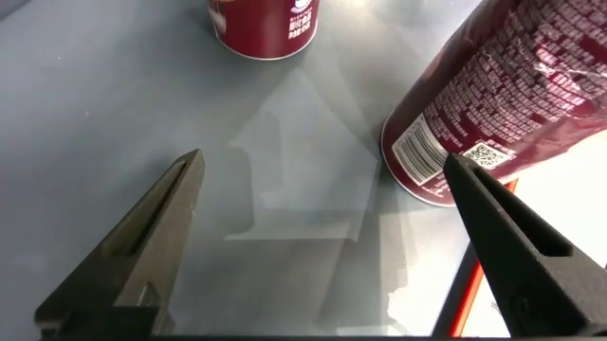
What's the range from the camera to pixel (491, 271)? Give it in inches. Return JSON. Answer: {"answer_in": 3.7}
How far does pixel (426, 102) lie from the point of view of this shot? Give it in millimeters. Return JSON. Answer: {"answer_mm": 125}
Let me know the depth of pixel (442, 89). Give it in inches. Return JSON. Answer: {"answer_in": 4.5}
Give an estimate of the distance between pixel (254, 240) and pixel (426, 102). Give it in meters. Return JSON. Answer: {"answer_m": 0.098}
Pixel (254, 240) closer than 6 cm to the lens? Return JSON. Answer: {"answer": false}
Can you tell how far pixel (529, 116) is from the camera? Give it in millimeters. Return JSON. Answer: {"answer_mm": 92}
